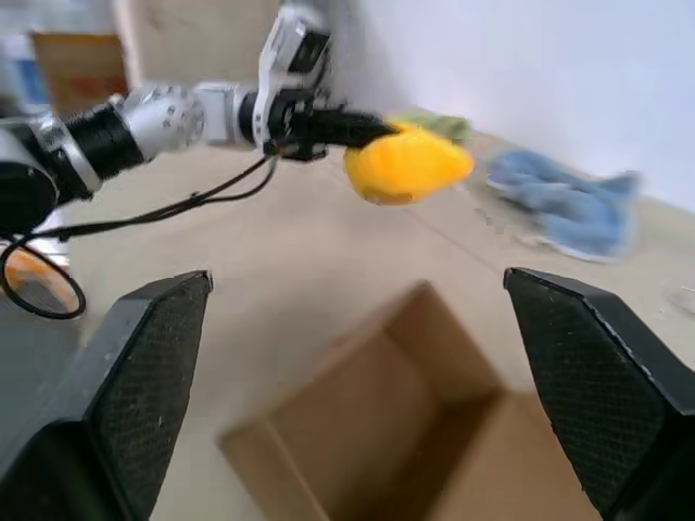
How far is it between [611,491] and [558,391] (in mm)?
18

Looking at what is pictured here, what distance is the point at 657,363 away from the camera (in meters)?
0.061

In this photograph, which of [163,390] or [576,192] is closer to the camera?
[163,390]

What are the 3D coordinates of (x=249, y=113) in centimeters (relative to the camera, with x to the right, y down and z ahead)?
(-8.0, -12.1, 36.9)

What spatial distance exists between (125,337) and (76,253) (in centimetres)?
45.0

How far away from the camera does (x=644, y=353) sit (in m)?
0.063

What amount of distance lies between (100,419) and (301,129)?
327mm

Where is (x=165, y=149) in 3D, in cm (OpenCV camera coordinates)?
(-15.4, -9.2, 37.4)

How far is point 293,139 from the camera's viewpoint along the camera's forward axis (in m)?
0.363

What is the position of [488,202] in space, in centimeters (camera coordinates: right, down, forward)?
(21.1, -7.7, 62.6)

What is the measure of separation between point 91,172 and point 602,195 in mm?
584

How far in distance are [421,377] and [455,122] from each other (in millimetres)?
553

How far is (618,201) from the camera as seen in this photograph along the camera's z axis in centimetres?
55.9

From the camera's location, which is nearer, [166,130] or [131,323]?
[131,323]

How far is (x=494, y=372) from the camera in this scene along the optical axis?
10.47 inches

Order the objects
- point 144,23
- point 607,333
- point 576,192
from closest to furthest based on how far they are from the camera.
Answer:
point 607,333
point 576,192
point 144,23

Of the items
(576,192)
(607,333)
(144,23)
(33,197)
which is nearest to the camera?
(607,333)

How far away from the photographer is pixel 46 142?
1.020ft

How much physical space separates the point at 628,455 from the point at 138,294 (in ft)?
0.274

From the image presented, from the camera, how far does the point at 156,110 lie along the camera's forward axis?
1.169 ft

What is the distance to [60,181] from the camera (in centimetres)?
32.3

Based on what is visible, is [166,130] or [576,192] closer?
[166,130]

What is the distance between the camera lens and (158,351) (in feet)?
0.236
